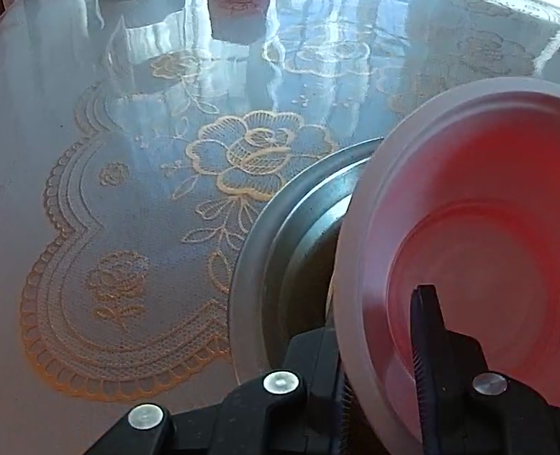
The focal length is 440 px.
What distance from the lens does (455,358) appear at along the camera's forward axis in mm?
83

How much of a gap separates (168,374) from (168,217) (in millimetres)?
88

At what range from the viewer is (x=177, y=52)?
0.362 m

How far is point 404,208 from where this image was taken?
4.79 inches

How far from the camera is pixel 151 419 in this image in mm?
73

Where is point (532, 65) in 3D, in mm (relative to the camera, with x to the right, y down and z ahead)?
(236, -154, 351)

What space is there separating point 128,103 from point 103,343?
0.627ft

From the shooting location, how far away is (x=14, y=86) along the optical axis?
1.108 feet

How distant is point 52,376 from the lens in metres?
0.168

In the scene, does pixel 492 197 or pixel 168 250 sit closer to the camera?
pixel 492 197

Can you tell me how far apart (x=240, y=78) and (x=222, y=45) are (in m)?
0.067

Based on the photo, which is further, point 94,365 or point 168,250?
point 168,250

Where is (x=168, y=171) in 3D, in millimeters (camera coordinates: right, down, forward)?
(-66, -31, 254)

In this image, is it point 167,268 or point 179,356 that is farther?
point 167,268

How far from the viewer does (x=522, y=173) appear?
0.127 metres

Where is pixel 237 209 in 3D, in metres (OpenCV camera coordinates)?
(-0.022, -0.009, 0.232)

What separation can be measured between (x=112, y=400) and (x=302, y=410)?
11.8 centimetres

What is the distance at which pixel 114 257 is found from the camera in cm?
21.2

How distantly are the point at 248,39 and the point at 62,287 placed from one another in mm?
275

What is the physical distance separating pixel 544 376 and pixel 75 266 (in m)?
0.210

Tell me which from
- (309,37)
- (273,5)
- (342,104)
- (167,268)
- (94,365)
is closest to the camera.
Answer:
(94,365)

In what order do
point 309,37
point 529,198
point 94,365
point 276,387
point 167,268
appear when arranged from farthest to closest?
point 309,37
point 167,268
point 94,365
point 529,198
point 276,387

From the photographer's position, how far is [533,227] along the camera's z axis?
134 mm
